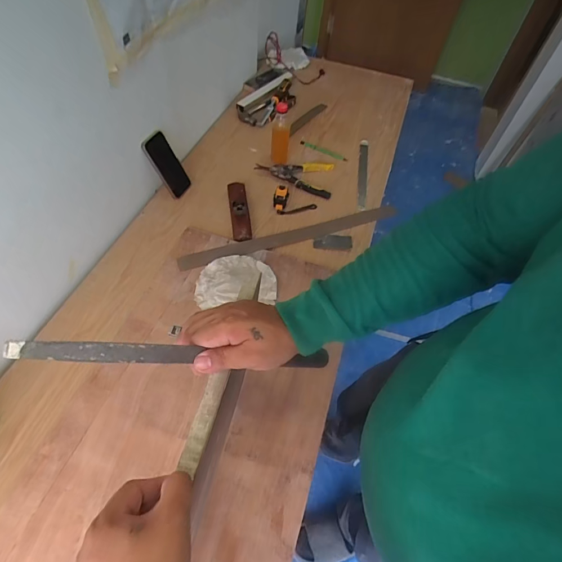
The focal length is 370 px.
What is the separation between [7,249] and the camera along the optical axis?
735 millimetres

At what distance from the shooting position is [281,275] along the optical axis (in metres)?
0.892

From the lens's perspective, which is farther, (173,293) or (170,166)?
(170,166)

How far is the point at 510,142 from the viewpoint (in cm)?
174.5

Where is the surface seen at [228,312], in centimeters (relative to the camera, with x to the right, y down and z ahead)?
(-5.5, 3.3, 39.0)

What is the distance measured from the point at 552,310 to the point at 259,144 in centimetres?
113.7

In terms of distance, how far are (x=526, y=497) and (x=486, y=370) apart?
0.236ft

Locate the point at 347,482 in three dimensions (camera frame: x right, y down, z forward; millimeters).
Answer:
(217, 658, 1206)

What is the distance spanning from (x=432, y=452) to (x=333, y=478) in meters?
1.074

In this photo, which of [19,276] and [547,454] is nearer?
[547,454]

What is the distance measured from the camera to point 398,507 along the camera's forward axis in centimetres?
29.0

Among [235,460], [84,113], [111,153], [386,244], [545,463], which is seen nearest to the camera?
[545,463]

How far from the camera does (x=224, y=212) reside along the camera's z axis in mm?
1004

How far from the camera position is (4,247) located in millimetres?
731

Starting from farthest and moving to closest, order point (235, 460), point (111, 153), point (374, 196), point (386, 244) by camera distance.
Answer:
point (374, 196) > point (111, 153) > point (235, 460) > point (386, 244)

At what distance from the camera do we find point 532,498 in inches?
7.80

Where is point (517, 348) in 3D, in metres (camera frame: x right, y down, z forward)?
(0.141, 0.040, 0.220)

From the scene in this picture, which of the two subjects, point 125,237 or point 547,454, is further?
point 125,237

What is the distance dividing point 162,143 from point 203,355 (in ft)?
2.551

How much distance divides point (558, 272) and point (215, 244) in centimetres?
79.2

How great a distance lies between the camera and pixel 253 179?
42.37 inches

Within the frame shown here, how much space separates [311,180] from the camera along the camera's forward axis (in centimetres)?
113.8

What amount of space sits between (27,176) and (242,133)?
0.695m
